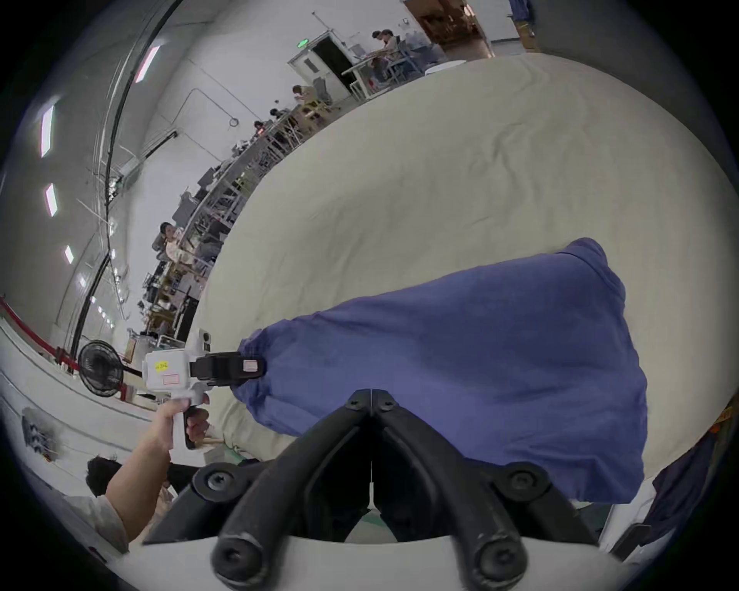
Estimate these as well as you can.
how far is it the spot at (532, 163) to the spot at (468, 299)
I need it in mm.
The actual distance between the spot at (532, 163) and the spot at (468, 299) is close to 242 mm.
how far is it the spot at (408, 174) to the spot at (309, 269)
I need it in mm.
The actual distance between the spot at (408, 174) and the spot at (309, 269) is close to 250 mm.
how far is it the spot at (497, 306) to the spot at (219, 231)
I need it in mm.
The actual distance between the spot at (497, 306) and the spot at (219, 231) is close to 2961 mm.
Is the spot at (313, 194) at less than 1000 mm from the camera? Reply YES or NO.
YES
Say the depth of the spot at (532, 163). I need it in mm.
The z-distance from the camera to the spot at (532, 163) is 219 mm.
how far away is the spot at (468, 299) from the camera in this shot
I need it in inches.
Seen from the camera, the spot at (468, 299) lies at a depth of 7.6 in.
